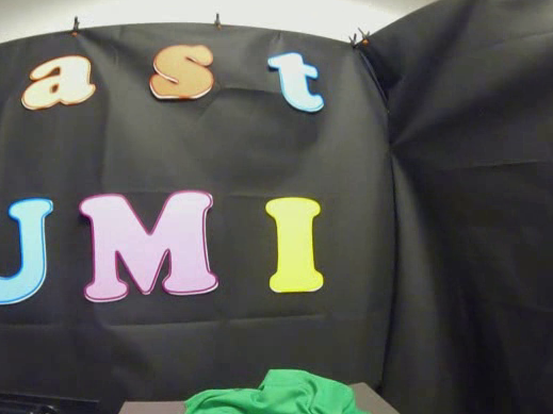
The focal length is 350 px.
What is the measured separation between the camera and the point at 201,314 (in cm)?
88.4

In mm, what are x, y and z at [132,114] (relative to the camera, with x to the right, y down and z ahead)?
(-409, -340, 959)

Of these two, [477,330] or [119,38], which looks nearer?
[477,330]

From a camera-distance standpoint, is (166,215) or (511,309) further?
(166,215)

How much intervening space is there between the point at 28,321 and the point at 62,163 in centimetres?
52.4

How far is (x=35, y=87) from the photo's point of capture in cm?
87.7

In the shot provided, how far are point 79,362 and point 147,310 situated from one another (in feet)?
0.854

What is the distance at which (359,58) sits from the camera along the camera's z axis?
1.261 m

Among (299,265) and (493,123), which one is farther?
(299,265)

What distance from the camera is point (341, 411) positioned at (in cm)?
33.3

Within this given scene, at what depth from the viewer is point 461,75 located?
81.1cm

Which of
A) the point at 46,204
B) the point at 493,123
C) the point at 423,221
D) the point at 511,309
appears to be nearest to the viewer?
the point at 511,309

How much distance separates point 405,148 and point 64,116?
1048mm

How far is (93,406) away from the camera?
1.319ft

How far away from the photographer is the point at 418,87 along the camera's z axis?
3.256ft

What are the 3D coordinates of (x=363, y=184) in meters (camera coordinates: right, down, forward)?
(0.278, -0.090, 1.096)

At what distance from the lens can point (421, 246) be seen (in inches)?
38.92

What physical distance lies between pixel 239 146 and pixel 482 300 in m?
0.827

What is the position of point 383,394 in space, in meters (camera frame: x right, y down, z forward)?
(0.378, 0.668, 0.949)

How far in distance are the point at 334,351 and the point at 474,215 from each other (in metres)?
0.608

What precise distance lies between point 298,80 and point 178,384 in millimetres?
1178

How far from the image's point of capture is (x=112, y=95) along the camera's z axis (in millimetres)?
952

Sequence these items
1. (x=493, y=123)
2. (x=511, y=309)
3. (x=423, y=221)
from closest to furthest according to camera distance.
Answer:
(x=511, y=309) → (x=493, y=123) → (x=423, y=221)
